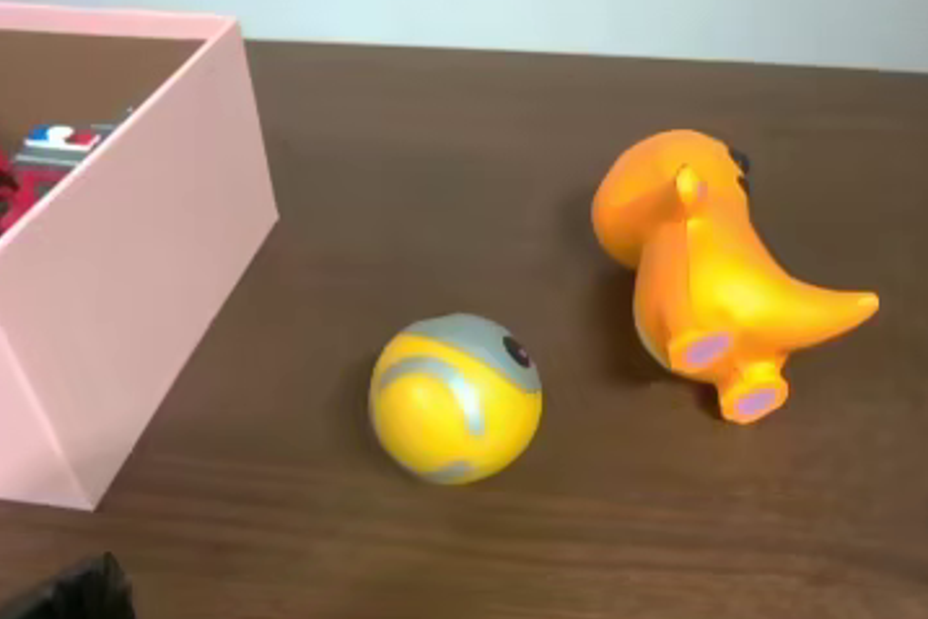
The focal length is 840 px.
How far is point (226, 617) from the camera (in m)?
0.256
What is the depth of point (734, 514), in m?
0.290
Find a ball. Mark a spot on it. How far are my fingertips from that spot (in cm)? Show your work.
Where the fingertips would meet: pixel (537, 600), depth ≈ 9.5 cm
Ball: pixel (457, 400), depth ≈ 27.7 cm
Forward = object depth - fingertip depth = 27.7 - 9.5 = 18.2 cm
Right of the fingertips ≈ -2.7 cm
Down from the fingertips ≈ 0.1 cm
Straight-line distance = √(forward² + right² + down²) = √(18.2² + (-2.7)² + 0.1²) = 18.4 cm
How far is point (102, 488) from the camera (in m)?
0.288
